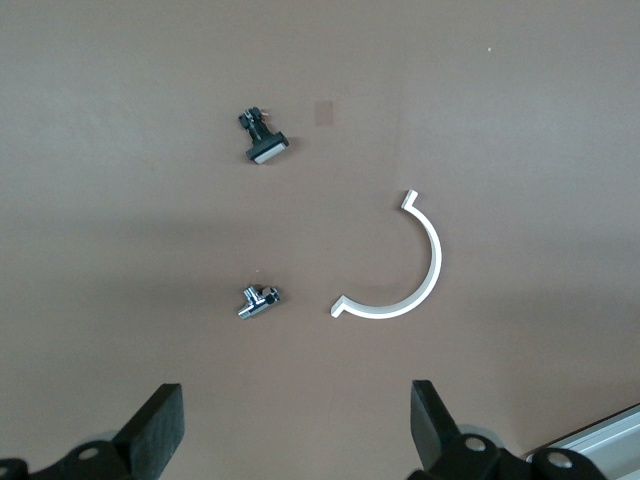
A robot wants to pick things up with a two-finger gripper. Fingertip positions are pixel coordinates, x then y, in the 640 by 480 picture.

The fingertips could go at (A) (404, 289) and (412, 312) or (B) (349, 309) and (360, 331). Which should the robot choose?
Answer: A

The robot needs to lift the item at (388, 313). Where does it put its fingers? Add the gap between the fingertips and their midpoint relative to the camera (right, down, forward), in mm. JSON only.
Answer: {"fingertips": [[413, 280], [433, 292]], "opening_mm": 32, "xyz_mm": [135, 56, 520]}

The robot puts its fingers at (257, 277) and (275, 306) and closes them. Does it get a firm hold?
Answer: Yes

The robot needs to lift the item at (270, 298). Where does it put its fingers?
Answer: [[245, 279], [266, 314]]

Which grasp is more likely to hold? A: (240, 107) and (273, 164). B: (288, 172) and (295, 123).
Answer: A

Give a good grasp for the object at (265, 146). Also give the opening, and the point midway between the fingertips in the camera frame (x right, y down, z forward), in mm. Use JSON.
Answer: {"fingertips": [[236, 160], [297, 126]], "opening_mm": 89, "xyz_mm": [-71, -127, 489]}

